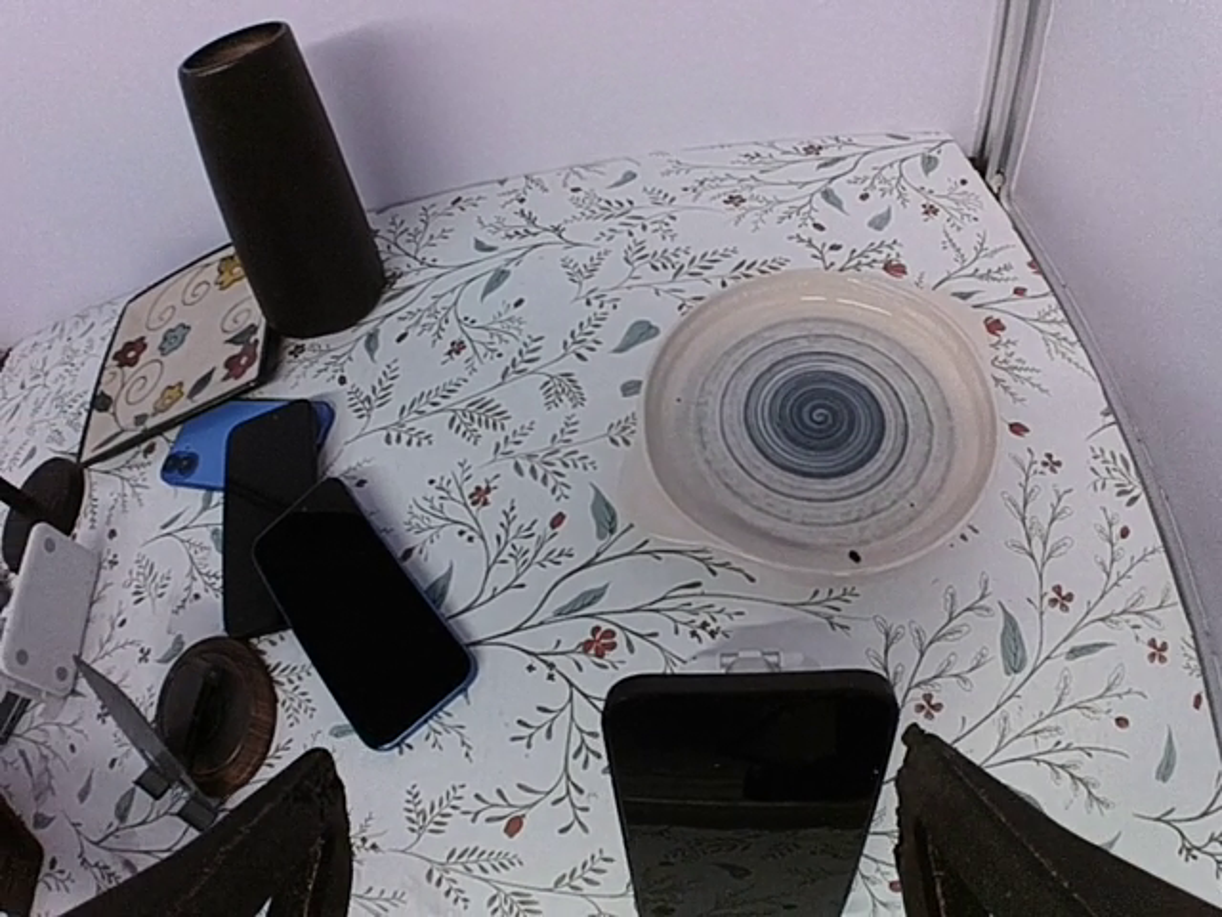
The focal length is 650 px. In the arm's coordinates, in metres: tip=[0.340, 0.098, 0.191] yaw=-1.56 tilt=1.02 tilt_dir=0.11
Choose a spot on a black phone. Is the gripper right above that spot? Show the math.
Black phone: pixel (745, 774)
Spot straight below the gripper: (667, 802)
Offset right in the image ≈ 0.020 m
Offset up in the image ≈ 0.005 m
Image right, in the arm's axes = (cos(yaw), sin(yaw)) = (cos(-1.56), sin(-1.56)) = (0.011, -1.000)
Image up, in the arm's axes = (-sin(yaw), cos(yaw)) = (1.000, 0.011)
Move = offset right × image right + offset up × image up = 0.020 × (0.011, -1.000) + 0.005 × (1.000, 0.011) = (0.005, -0.020) m
Goal = tip + move = (0.340, 0.098) + (0.005, -0.020) = (0.345, 0.078) m
Distance to move = √(0.005² + (-0.020)²) = 0.021 m
Lined up (within 0.02 m)? 0.021 ≥ 0.02, so no
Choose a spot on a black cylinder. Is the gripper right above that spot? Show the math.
Black cylinder: pixel (270, 148)
Spot straight below the gripper: (667, 802)
Offset right in the image ≈ -0.202 m
Offset up in the image ≈ 0.314 m
Image right, in the arm's axes = (cos(yaw), sin(yaw)) = (cos(-1.56), sin(-1.56)) = (0.011, -1.000)
Image up, in the arm's axes = (-sin(yaw), cos(yaw)) = (1.000, 0.011)
Move = offset right × image right + offset up × image up = -0.202 × (0.011, -1.000) + 0.314 × (1.000, 0.011) = (0.312, 0.205) m
Goal = tip + move = (0.340, 0.098) + (0.312, 0.205) = (0.652, 0.303) m
Distance to move = √(0.312² + 0.205²) = 0.373 m
Lined up (within 0.02 m)? 0.373 ≥ 0.02, so no
